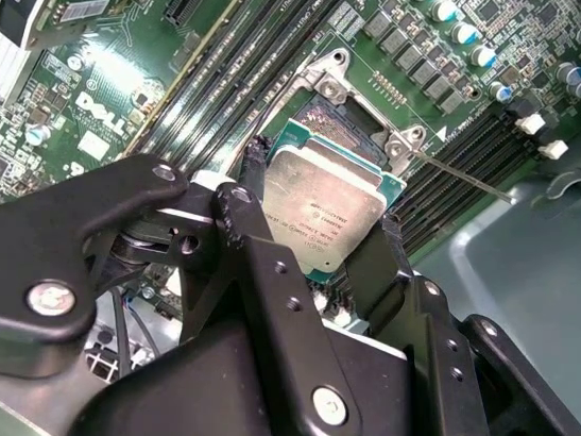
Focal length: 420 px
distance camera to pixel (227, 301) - 92 mm
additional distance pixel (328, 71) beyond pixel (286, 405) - 135 mm
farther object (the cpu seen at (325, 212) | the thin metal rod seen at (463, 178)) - The thin metal rod
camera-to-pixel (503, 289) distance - 202 mm
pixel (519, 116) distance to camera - 193 mm
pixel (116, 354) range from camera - 295 mm
